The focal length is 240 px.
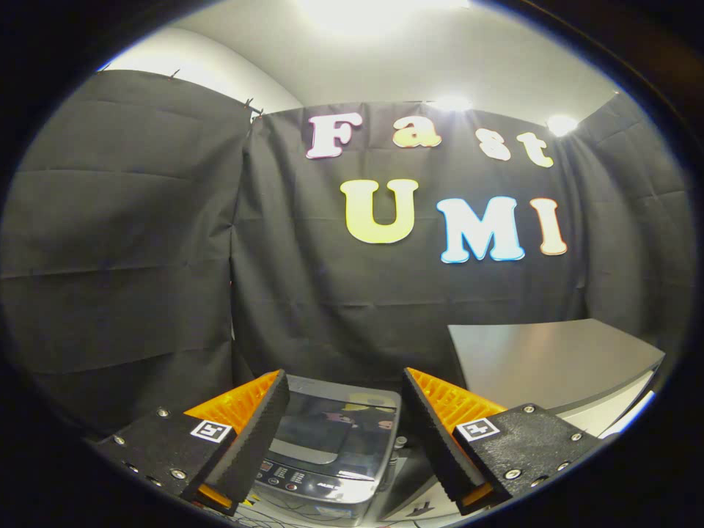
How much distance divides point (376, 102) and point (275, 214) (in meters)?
0.900

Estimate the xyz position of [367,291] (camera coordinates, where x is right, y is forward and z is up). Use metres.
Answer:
(0.058, 0.915, -0.121)

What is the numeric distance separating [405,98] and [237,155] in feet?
7.270

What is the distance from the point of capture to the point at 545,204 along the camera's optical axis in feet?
2.523

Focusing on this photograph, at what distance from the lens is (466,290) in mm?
859

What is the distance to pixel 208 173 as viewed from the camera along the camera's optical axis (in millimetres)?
814

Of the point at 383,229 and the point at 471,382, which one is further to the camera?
the point at 383,229

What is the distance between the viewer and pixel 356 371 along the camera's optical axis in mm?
885

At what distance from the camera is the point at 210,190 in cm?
82.7

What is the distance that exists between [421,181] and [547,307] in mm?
824

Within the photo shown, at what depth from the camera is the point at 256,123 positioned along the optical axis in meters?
1.013

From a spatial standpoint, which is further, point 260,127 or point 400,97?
point 400,97

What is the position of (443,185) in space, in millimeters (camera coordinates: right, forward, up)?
(387, 921, 388)

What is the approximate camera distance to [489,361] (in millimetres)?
244

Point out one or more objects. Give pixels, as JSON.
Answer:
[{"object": "washing machine", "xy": [329, 455]}, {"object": "control panel", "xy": [303, 479]}]

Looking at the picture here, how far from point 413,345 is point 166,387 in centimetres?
95.5

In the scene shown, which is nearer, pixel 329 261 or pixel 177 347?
pixel 177 347

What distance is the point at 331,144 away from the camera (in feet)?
3.255
